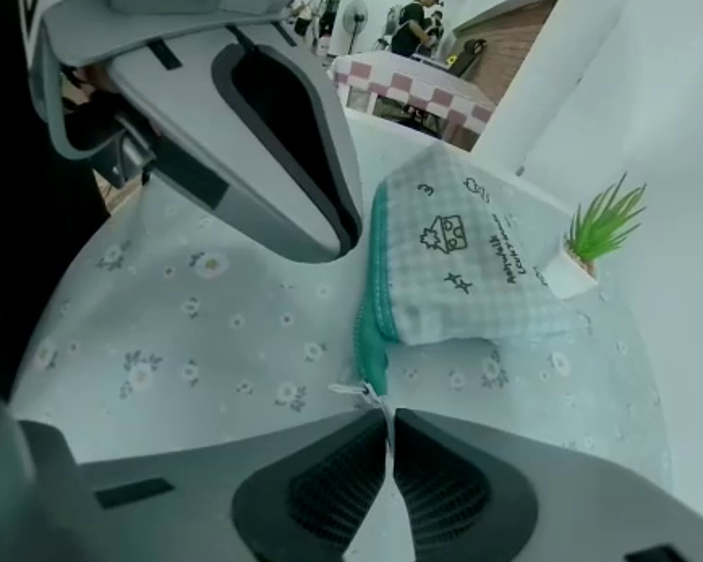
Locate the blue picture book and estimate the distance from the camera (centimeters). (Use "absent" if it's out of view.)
absent
If I'm looking through this camera, how far away is the pouch located at 455,266, in centimeters? (Use "absent" if it's out of view.)
~13.8 cm
10 cm: is point 438,144 farther than that from the camera? (Y/N)
Y
